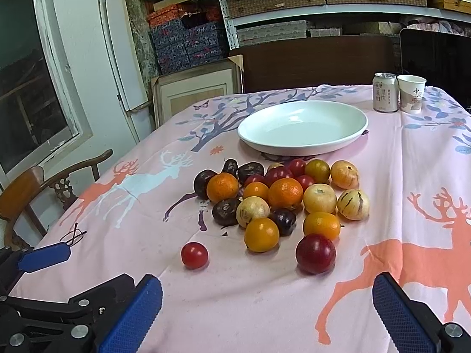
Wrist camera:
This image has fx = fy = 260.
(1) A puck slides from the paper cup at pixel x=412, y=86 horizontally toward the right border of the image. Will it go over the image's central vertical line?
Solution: no
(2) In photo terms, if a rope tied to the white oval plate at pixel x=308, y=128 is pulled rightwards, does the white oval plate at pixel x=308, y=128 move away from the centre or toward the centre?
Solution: away from the centre
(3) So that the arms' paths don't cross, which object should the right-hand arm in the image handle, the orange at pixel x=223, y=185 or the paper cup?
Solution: the paper cup
